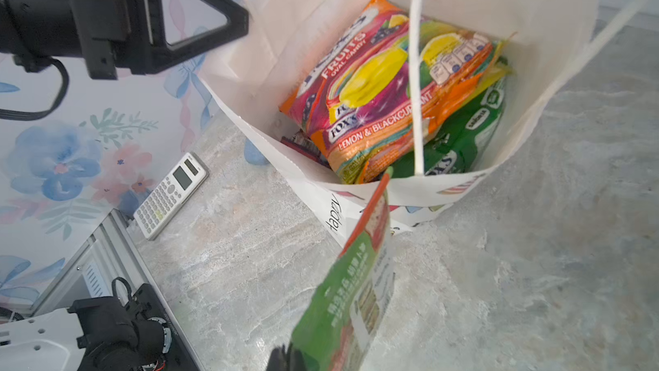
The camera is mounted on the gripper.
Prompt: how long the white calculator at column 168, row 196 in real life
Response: It's 168 millimetres long.

